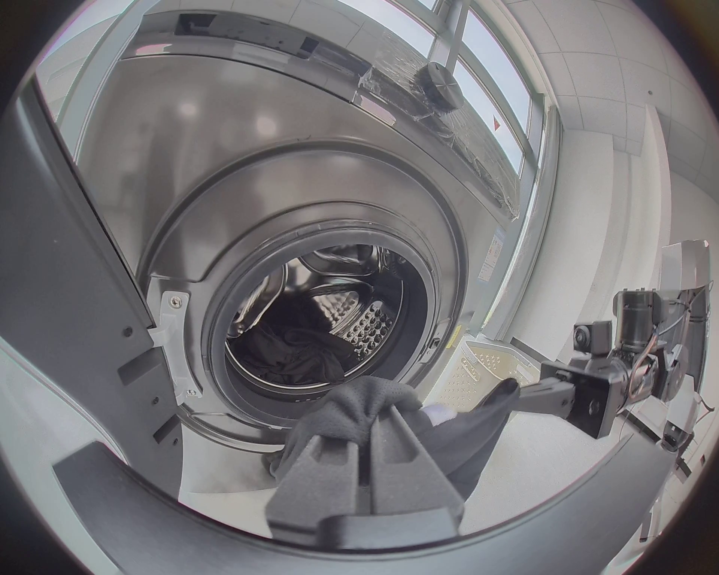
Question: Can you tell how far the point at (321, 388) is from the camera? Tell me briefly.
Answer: The depth at the point at (321, 388) is 344 millimetres.

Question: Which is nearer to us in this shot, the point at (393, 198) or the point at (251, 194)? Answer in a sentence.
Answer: In the comparison between the point at (393, 198) and the point at (251, 194), the closer to the camera is the point at (251, 194).

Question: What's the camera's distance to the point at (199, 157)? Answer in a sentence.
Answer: From where the picture was taken, the point at (199, 157) is about 94 millimetres away.

